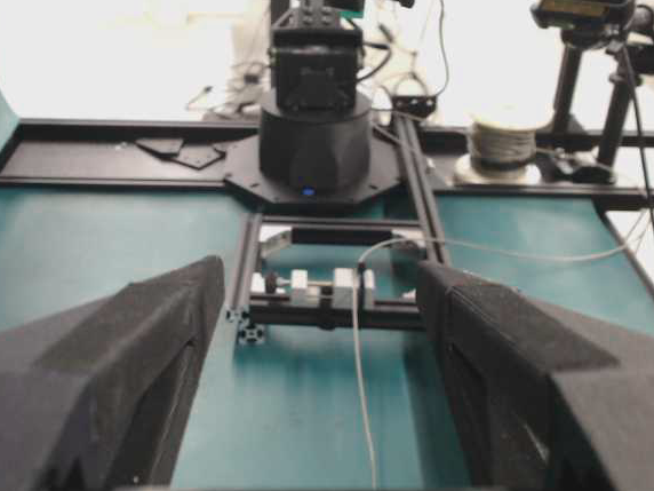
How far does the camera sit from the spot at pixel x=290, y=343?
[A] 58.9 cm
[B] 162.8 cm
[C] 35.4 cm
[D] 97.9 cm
A
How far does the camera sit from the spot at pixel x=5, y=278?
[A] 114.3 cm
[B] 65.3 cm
B
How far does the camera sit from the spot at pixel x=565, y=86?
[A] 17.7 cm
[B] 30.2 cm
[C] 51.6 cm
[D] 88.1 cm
D
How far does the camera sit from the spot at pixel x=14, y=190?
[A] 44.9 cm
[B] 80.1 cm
B
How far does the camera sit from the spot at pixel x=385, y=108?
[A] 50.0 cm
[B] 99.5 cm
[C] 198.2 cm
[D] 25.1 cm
B
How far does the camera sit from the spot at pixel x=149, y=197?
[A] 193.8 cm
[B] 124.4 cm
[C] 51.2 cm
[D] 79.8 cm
D
